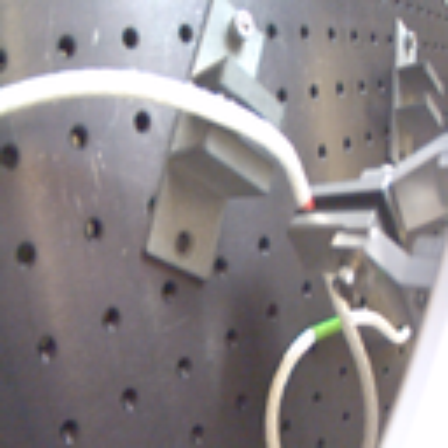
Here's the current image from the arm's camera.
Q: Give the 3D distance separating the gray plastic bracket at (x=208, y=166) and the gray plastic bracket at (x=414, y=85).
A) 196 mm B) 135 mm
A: A)
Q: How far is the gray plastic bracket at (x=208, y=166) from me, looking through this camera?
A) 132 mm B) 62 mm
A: A)
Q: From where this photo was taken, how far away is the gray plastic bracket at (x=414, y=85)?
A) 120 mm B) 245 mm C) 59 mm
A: B)
